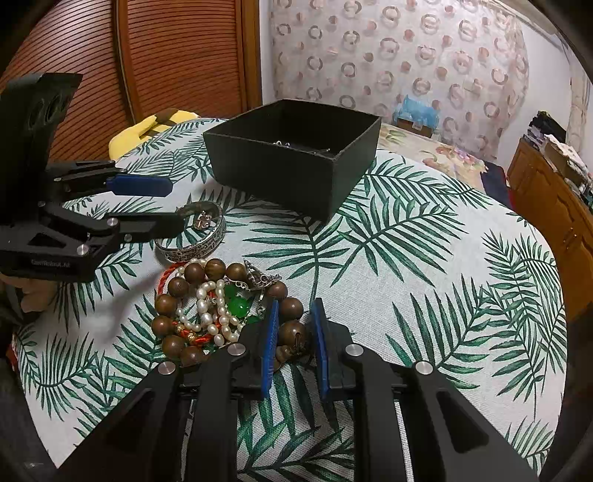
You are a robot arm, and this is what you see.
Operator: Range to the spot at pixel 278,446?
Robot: 3.2 in
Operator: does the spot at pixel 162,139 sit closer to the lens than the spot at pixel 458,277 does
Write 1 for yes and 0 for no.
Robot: 0
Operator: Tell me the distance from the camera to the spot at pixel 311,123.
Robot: 9.5 in
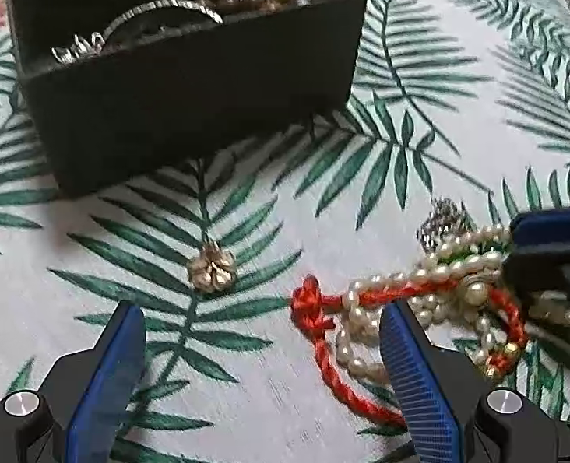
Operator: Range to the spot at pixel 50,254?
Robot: 5.9 in
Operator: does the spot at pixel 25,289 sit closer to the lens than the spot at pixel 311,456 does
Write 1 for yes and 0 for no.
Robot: 0
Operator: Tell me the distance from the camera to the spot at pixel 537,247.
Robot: 5.3 in
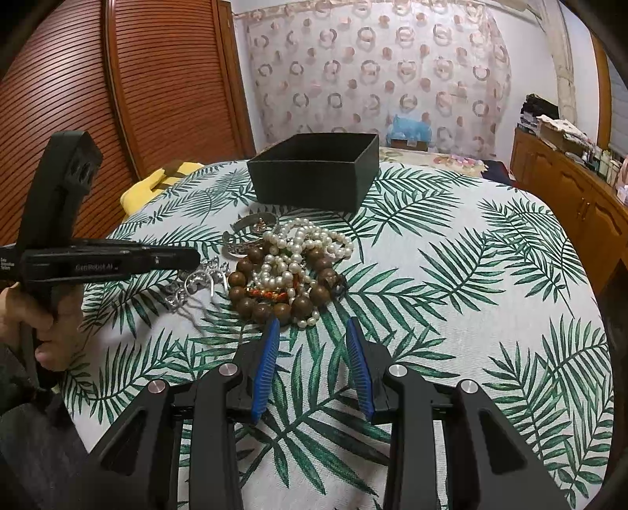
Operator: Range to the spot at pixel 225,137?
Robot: 46.9 in
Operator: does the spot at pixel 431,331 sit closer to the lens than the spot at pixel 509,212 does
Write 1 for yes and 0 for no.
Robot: 1
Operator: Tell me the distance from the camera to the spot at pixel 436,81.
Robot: 52.9 in
